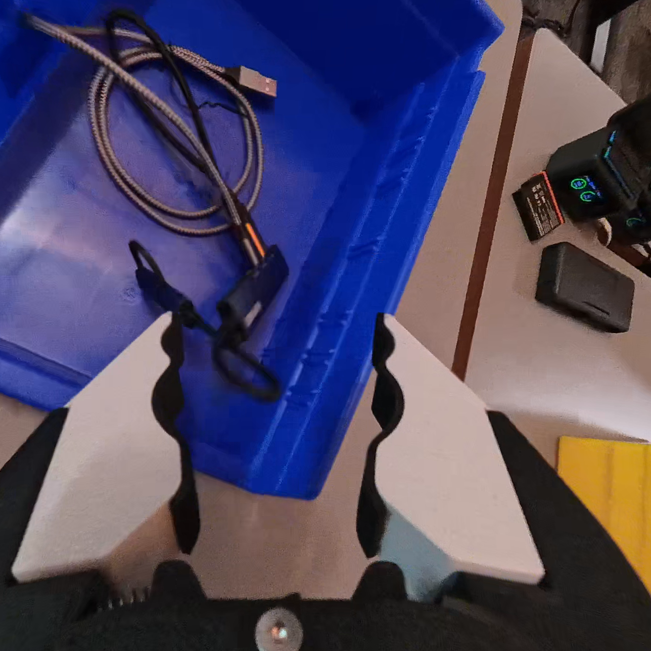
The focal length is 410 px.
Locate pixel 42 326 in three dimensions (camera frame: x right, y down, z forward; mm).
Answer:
(-155, 1, 204)

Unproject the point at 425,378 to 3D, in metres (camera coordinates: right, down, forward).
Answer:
(0.023, 0.013, 0.102)

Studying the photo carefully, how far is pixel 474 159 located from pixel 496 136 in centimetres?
3.9

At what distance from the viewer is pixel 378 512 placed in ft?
0.232

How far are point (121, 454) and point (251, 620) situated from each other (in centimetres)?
4.1

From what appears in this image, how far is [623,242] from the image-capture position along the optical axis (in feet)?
1.666

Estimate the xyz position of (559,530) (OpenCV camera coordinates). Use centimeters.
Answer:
(3.7, 3.3, 6.9)

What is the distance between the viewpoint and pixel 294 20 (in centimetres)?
28.0

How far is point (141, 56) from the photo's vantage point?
0.236 m

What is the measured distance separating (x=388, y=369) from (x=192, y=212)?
0.636 feet

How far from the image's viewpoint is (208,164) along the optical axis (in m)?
0.239

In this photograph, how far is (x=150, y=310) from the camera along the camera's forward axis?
0.235 meters

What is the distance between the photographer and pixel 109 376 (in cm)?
9.2

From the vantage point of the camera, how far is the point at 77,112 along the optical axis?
0.224m

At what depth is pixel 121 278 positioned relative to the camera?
0.748 ft
